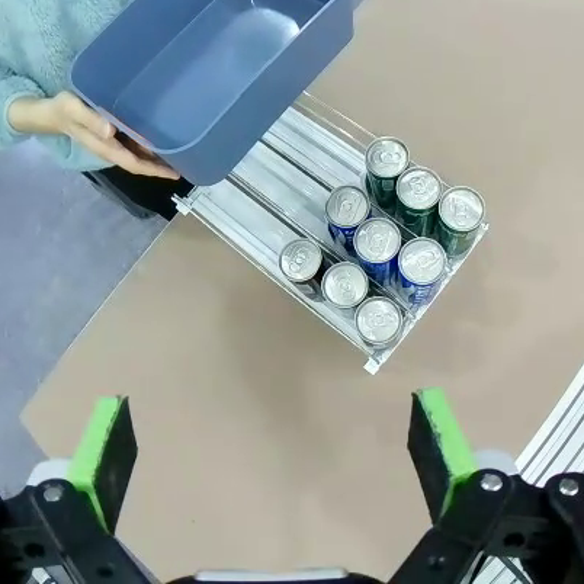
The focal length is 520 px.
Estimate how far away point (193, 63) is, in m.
0.578
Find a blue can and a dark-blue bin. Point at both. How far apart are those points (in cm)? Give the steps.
Blue can: at (423, 260), depth: about 53.9 cm
Dark-blue bin: at (209, 54), depth: about 57.9 cm
Gap in the image plane: about 33.2 cm
Depth gap = 57.9 - 53.9 = 4.0 cm
Total distance = sqrt(gap in the image plane^2 + depth gap^2) = sqrt(33.2^2 + 4.0^2) = 33.4 cm
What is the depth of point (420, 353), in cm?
64.6
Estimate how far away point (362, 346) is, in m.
0.657
